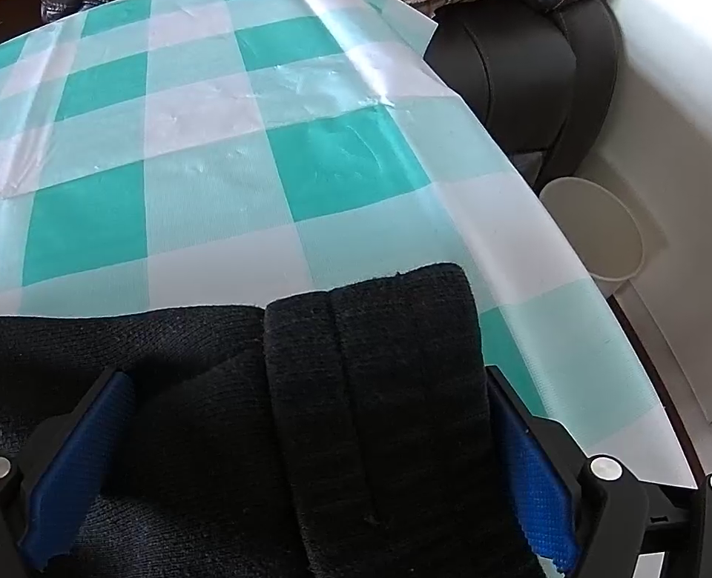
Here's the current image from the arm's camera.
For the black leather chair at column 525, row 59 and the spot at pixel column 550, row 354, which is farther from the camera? The black leather chair at column 525, row 59
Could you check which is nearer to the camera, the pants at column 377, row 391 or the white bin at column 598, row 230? The pants
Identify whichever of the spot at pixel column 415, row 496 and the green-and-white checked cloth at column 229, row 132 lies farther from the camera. The green-and-white checked cloth at column 229, row 132
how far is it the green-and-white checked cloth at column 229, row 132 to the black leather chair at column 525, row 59 0.559 metres
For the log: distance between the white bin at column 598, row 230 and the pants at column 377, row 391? 0.862 metres
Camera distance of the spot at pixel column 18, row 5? 0.613 metres
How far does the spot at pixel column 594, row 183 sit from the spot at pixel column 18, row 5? 1.276 metres
